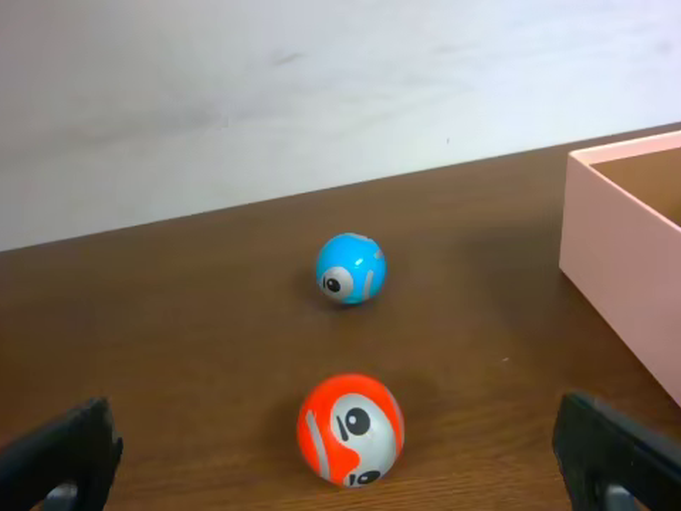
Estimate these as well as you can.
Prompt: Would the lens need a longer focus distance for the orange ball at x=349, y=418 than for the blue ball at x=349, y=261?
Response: no

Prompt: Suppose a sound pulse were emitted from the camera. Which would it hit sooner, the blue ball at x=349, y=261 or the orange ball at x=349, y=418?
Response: the orange ball

